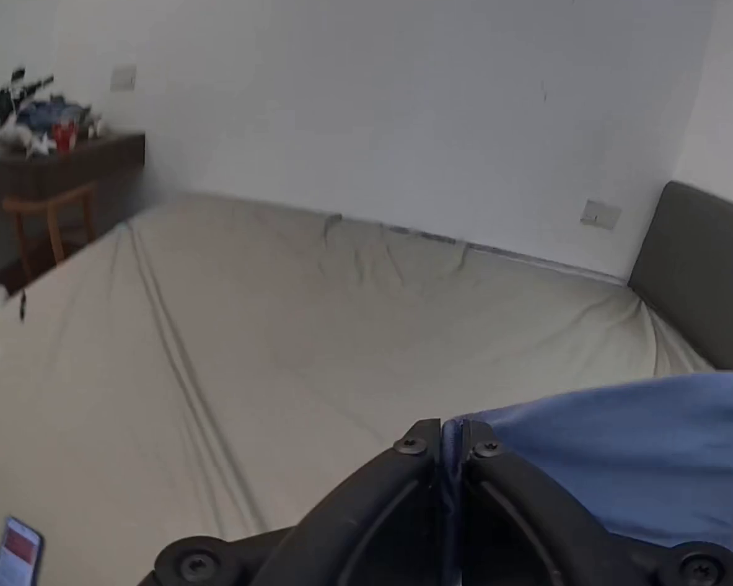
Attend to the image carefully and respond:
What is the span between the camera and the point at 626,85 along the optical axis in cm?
93.1

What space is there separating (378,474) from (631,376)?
2.977ft

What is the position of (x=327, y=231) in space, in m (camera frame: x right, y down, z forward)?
(-0.145, -0.219, 1.269)

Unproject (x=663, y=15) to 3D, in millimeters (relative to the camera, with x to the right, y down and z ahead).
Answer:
(1100, -1125, 733)

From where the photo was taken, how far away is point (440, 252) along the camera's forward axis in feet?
4.08

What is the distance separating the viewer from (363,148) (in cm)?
124.7

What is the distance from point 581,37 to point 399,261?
1086mm

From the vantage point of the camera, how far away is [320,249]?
1.13m

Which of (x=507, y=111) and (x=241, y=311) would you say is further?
(x=507, y=111)

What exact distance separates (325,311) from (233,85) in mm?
1021

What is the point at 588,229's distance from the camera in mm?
1237

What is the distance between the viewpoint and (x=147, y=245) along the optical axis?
39.59 inches

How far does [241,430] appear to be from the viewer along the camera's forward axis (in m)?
0.52

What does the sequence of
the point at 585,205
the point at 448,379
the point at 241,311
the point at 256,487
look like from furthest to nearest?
the point at 585,205, the point at 241,311, the point at 448,379, the point at 256,487

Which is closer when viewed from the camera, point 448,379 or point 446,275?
point 448,379

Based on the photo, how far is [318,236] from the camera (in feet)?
4.02

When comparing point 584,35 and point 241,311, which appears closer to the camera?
point 241,311

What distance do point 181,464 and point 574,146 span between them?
58.41 inches

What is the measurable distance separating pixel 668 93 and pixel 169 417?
6.086 feet

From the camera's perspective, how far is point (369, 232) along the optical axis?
1.31 m

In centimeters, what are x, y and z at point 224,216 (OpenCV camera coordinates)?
(-54.9, -27.6, 127.7)

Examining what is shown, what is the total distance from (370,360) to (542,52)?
119.5 centimetres

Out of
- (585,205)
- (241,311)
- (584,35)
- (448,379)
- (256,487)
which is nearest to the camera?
(256,487)
